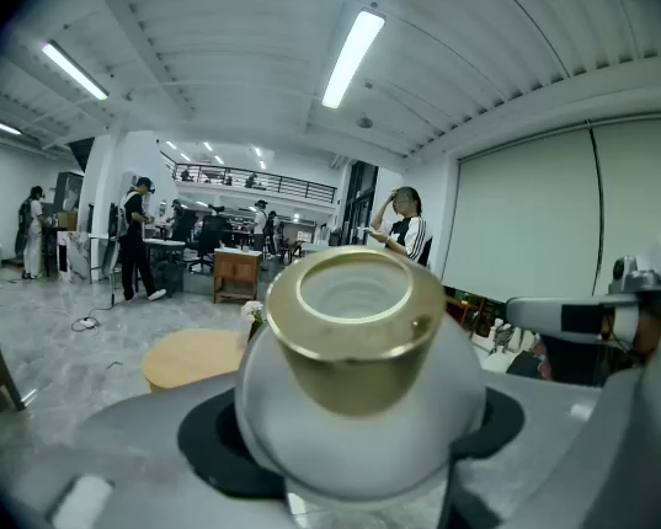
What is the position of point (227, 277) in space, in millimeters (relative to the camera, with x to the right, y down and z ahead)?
(-1354, 162, 2298)

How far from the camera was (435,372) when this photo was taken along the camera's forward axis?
0.063 metres

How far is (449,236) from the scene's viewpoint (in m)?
2.068

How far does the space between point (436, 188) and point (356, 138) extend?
1.455 meters

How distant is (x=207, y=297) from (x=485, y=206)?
3786mm

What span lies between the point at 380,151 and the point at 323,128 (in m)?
0.988

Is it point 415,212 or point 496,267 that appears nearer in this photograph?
point 415,212

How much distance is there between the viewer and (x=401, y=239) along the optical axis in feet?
3.967

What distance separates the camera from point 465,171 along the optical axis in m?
1.858

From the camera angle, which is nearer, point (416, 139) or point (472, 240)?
point (472, 240)

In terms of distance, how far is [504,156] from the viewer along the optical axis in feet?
4.411

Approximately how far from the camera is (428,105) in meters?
1.496

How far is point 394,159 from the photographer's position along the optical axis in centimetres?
275.4

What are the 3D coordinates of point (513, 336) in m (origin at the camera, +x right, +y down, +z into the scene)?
(1.442, 0.576, 1.003)

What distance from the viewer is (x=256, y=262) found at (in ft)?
7.833

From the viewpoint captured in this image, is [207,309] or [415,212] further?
[207,309]

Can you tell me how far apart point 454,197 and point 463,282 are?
1.098m

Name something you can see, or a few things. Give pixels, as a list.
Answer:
- container [353, 380]
